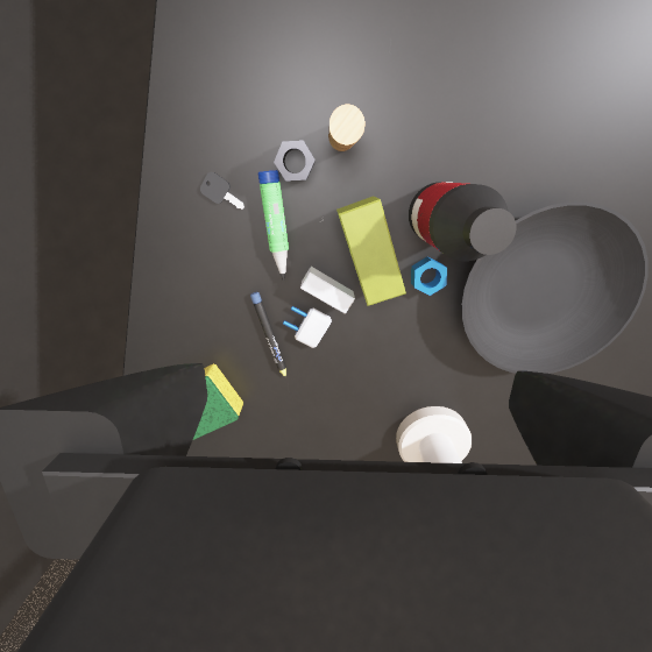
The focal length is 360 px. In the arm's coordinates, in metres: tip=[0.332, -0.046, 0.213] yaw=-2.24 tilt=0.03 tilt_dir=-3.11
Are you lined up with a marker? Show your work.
Marker: pixel (274, 218)
Where the gripper would land: (336, 243)
Error right in the image ≈ -0.060 m
Error up in the image ≈ 0.025 m
Image right, in the arm's axes = (cos(yaw), sin(yaw)) = (cos(-2.24), sin(-2.24)) = (-0.620, -0.784)
Image up, in the arm's axes = (-sin(yaw), cos(yaw)) = (0.784, -0.620)
Move = error right × image right + error up × image up = -0.060 × (-0.620, -0.784) + 0.025 × (0.784, -0.620) = (0.057, 0.032) m
Target = tip + move = (0.332, -0.046) + (0.057, 0.032) = (0.389, -0.014) m
Distance to move = √(0.057² + 0.032²) = 0.065 m
Lined up (within 0.02 m)? 0.065 ≥ 0.02, so no
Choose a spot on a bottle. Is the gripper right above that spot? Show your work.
Bottle: pixel (462, 219)
Where the gripper would land: (336, 243)
Error right in the image ≈ 0.083 m
Error up in the image ≈ 0.037 m
Image right, in the arm's axes = (cos(yaw), sin(yaw)) = (cos(-2.24), sin(-2.24)) = (-0.620, -0.784)
Image up, in the arm's axes = (-sin(yaw), cos(yaw)) = (0.784, -0.620)
Move = error right × image right + error up × image up = 0.083 × (-0.620, -0.784) + 0.037 × (0.784, -0.620) = (-0.022, -0.088) m
Target = tip + move = (0.332, -0.046) + (-0.022, -0.088) = (0.310, -0.134) m
Distance to move = √((-0.022)² + (-0.088)²) = 0.091 m
Lined up (within 0.02 m)? 0.091 ≥ 0.02, so no
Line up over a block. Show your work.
Block: pixel (371, 249)
Where the gripper would land: (336, 243)
Error right in the image ≈ 0.030 m
Error up in the image ≈ 0.003 m
Image right, in the arm's axes = (cos(yaw), sin(yaw)) = (cos(-2.24), sin(-2.24)) = (-0.620, -0.784)
Image up, in the arm's axes = (-sin(yaw), cos(yaw)) = (0.784, -0.620)
Move = error right × image right + error up × image up = 0.030 × (-0.620, -0.784) + 0.003 × (0.784, -0.620) = (-0.016, -0.025) m
Target = tip + move = (0.332, -0.046) + (-0.016, -0.025) = (0.316, -0.071) m
Distance to move = √((-0.016)² + (-0.025)²) = 0.030 m
Already lined up (within 0.02 m)? 0.030 ≥ 0.02, so no
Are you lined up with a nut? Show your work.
Nut: pixel (282, 155)
Where the gripper would land: (336, 243)
Error right in the image ≈ -0.051 m
Error up in the image ≈ 0.079 m
Image right, in the arm's axes = (cos(yaw), sin(yaw)) = (cos(-2.24), sin(-2.24)) = (-0.620, -0.784)
Image up, in the arm's axes = (-sin(yaw), cos(yaw)) = (0.784, -0.620)
Move = error right × image right + error up × image up = -0.051 × (-0.620, -0.784) + 0.079 × (0.784, -0.620) = (0.094, -0.009) m
Target = tip + move = (0.332, -0.046) + (0.094, -0.009) = (0.426, -0.055) m
Distance to move = √(0.094² + (-0.009)²) = 0.094 m
Lined up (within 0.02 m)? 0.094 ≥ 0.02, so no
